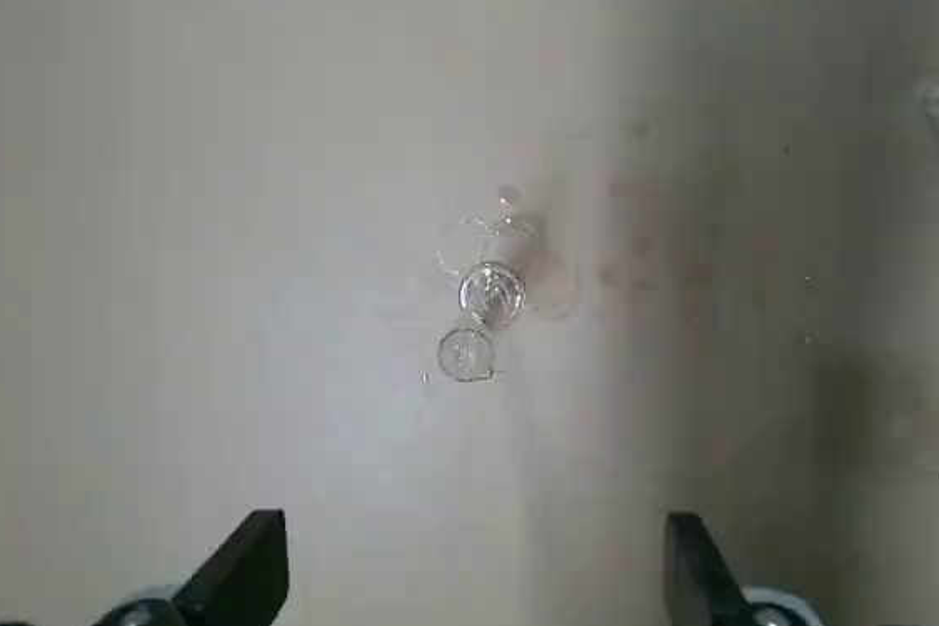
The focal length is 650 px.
the graduated cylinder at (481, 296) depth along approach from the fingertips: 43.7cm
the graduated cylinder at (481, 296) up/down from approach axis (gripper frame): up 1.1cm
